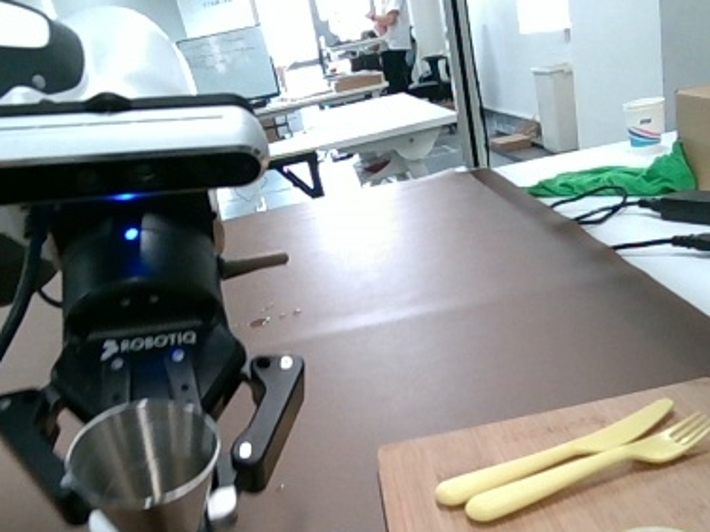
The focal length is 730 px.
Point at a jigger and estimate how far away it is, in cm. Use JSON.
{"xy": [144, 463], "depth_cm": 24.8}
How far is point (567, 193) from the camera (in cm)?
114.2
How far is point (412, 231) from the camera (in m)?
1.11
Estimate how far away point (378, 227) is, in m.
1.17
